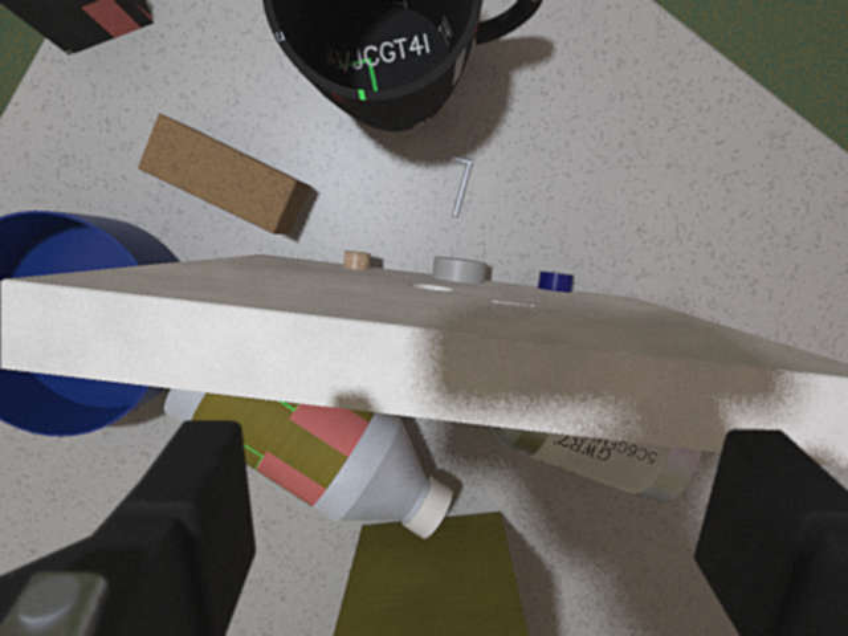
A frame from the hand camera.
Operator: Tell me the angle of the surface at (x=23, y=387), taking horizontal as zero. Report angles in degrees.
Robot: 88
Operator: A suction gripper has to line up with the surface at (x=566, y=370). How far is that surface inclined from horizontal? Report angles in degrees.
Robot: 0
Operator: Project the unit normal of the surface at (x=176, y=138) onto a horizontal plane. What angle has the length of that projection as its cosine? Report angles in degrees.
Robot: 90
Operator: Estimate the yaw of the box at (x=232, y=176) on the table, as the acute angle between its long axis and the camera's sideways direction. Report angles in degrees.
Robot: 26
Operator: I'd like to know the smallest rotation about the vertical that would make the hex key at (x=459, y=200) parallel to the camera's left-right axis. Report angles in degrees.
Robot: 75
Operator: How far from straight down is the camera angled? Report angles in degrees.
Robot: 9
